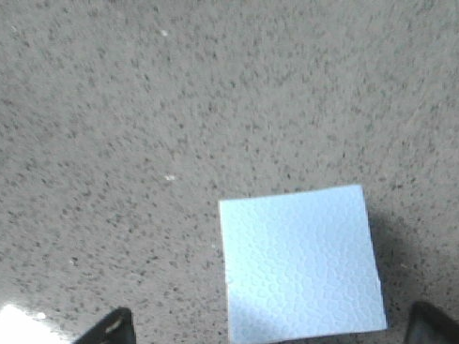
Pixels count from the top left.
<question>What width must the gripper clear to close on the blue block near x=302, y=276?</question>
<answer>roughly 5.9 centimetres</answer>
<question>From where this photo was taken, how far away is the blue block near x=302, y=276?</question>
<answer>Approximately 18.2 centimetres.</answer>
